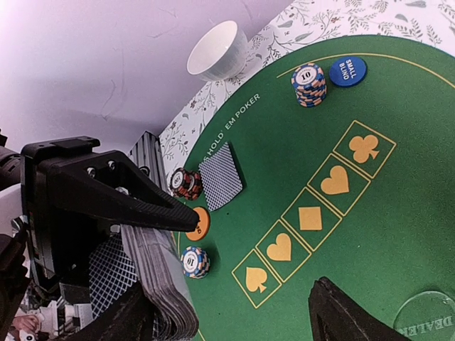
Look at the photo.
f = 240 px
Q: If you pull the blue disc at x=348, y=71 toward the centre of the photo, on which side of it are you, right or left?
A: left
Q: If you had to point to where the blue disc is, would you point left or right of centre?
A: right
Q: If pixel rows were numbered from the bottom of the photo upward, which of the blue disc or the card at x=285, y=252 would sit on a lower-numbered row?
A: the card
